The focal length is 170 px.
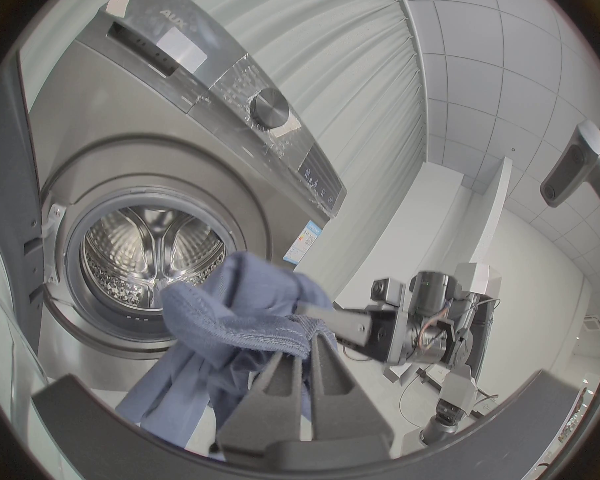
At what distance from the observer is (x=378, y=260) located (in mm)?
2418

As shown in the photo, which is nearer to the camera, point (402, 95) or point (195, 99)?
point (195, 99)

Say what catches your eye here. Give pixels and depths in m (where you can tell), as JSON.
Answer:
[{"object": "blue hem", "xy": [249, 324]}, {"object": "drum", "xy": [150, 248], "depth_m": 0.435}]

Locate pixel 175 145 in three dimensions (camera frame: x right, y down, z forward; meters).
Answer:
(-0.160, -0.122, 0.173)

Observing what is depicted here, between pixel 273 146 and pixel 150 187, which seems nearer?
pixel 150 187

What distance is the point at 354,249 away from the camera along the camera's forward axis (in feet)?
6.91

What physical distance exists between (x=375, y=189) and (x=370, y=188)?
12.3 cm

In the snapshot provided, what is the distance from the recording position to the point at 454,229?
2.10m

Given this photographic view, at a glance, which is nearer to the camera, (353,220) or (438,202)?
(353,220)

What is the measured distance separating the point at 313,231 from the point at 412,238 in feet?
7.96

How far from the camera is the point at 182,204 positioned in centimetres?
21.4

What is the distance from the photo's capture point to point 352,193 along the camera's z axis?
1.48 metres

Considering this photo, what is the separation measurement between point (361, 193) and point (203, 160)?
1580 mm

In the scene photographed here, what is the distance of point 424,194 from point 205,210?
3.00 meters

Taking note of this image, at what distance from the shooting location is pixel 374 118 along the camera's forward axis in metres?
1.16

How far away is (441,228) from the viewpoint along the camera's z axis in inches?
80.40

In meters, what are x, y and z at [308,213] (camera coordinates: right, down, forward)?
(0.018, -0.060, 0.379)

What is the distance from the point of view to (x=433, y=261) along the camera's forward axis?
212.1cm
